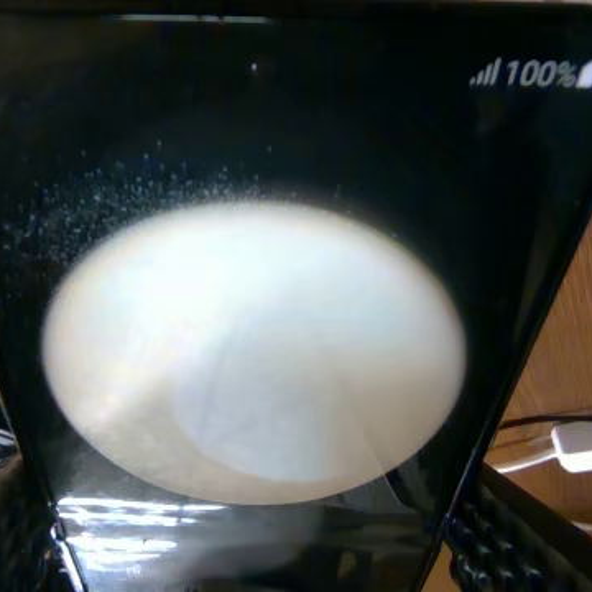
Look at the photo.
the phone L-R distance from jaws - 1.7cm right
